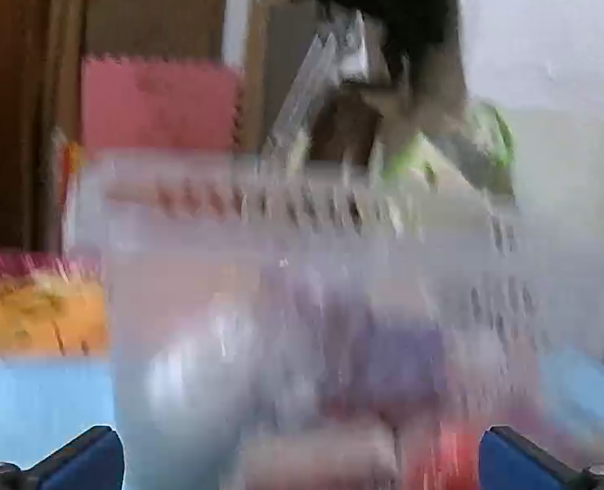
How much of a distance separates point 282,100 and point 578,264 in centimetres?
251.8

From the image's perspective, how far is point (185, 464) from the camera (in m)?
0.252

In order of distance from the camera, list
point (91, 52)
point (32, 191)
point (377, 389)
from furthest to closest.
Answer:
point (91, 52) > point (32, 191) > point (377, 389)

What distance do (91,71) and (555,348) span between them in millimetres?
2680

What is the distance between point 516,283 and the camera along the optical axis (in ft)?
0.846

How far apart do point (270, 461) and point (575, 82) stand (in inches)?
40.02

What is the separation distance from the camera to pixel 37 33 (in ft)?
7.354

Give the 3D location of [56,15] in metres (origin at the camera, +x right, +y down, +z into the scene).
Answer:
(-1.064, -1.023, 2.394)

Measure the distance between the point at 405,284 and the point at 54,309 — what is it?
950 millimetres

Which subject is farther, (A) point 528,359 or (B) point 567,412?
(B) point 567,412

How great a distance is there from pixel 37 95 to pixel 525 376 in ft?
8.086

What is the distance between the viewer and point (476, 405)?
0.963 feet

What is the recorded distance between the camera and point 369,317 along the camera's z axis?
251 mm

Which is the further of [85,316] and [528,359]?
[85,316]

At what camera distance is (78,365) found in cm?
36.6

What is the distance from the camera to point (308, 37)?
2384 millimetres

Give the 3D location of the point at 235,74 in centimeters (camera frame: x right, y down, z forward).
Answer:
(-31.6, -82.5, 285.9)

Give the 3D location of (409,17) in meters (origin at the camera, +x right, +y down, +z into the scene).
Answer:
(0.252, -0.538, 1.353)

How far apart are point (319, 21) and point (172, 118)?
0.976 metres

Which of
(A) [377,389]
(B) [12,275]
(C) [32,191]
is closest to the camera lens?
(A) [377,389]

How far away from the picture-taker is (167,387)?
239mm

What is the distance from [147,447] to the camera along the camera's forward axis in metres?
0.251
